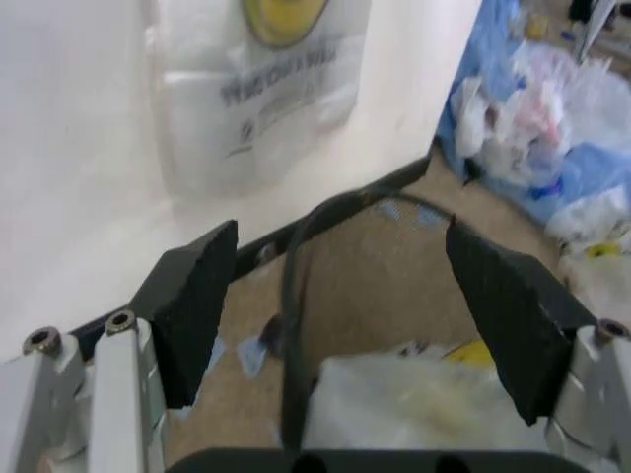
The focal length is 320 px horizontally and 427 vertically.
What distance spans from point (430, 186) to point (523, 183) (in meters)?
0.250

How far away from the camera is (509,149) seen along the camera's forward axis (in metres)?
0.921

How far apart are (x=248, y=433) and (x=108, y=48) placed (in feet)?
1.251

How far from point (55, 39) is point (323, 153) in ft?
1.333

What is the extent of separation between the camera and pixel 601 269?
0.762m

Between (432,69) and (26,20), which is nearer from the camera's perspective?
(26,20)

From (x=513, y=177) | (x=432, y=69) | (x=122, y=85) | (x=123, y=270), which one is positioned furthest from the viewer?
(x=513, y=177)

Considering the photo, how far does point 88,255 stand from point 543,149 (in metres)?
1.053

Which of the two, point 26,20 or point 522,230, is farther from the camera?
point 522,230

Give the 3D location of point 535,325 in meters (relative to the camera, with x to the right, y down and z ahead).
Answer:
(0.061, 0.018, 0.088)

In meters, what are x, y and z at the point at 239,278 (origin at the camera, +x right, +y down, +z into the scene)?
(-0.136, 0.054, 0.577)

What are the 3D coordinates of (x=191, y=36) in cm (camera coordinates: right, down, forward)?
(-11.4, -14.1, 29.6)

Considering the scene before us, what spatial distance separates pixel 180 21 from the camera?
29.1 centimetres

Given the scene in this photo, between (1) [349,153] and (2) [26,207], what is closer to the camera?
(2) [26,207]

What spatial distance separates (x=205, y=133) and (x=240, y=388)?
287 millimetres

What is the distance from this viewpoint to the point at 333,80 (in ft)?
1.585

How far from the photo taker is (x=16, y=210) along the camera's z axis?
0.313 meters

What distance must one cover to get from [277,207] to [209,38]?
0.293 m

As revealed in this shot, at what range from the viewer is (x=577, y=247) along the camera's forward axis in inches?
31.29

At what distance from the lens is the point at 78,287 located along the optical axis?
40.2 centimetres

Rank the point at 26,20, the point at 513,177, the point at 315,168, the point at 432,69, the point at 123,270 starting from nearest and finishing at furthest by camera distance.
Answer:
the point at 26,20
the point at 123,270
the point at 315,168
the point at 432,69
the point at 513,177

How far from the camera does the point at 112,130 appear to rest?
332mm

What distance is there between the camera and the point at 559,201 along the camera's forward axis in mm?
887
